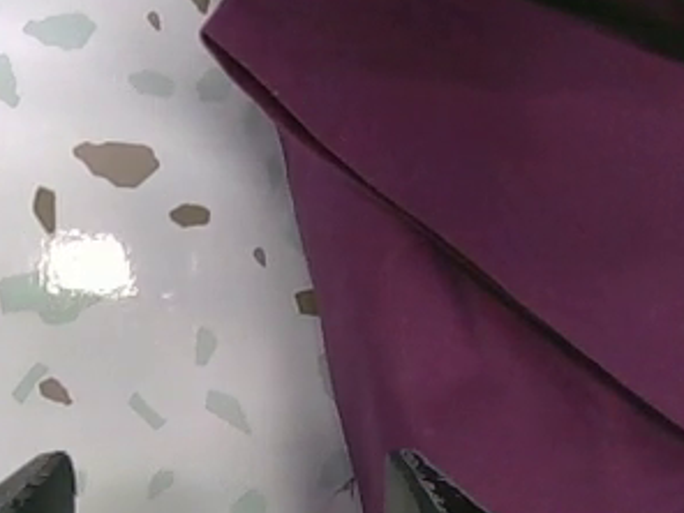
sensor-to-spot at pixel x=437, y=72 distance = 20 cm
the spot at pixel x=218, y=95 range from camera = 24 cm
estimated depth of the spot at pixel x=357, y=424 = 22 cm
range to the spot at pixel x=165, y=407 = 22 cm
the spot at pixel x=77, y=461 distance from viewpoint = 21 cm
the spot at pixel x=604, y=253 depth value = 22 cm
